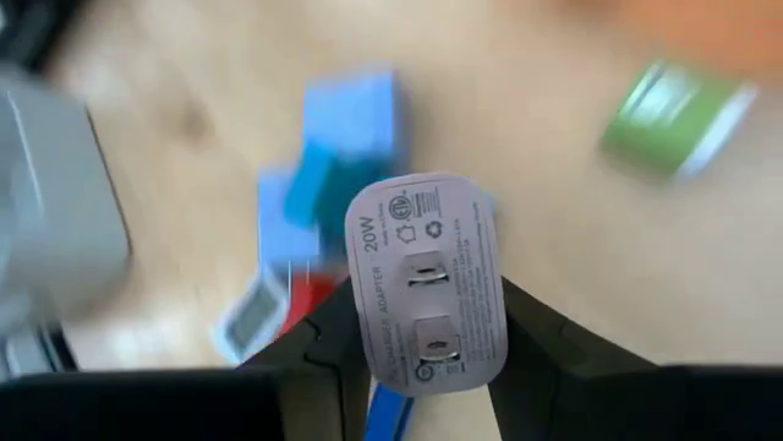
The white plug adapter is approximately 2.6 centimeters in width.
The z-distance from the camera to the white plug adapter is 7.2 centimeters.
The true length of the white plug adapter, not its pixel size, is 4.1 centimeters.
